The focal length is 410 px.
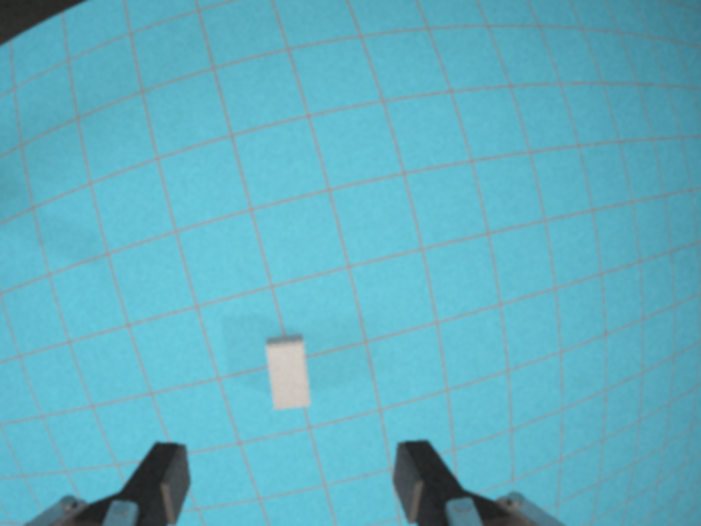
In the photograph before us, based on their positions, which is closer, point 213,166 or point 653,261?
point 213,166

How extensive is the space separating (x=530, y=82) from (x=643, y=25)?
0.517 ft

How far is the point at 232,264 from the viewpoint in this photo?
0.21m

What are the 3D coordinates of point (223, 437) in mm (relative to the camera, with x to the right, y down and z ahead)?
(-72, 102, 217)

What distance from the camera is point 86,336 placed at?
0.20 m

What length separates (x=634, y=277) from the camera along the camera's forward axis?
0.836 ft

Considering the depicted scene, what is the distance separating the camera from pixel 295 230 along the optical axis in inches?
8.56

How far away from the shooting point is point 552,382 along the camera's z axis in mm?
248

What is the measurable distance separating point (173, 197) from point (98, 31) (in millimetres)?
123

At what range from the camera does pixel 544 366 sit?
0.808 feet

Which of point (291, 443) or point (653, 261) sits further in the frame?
point (653, 261)

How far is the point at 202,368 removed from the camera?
214 millimetres

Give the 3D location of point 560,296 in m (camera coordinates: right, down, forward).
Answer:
(0.137, 0.018, 0.245)

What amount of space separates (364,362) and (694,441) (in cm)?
36.0

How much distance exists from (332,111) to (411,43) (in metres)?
0.07

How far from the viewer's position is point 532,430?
24.9cm

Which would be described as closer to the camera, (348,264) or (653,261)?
(348,264)
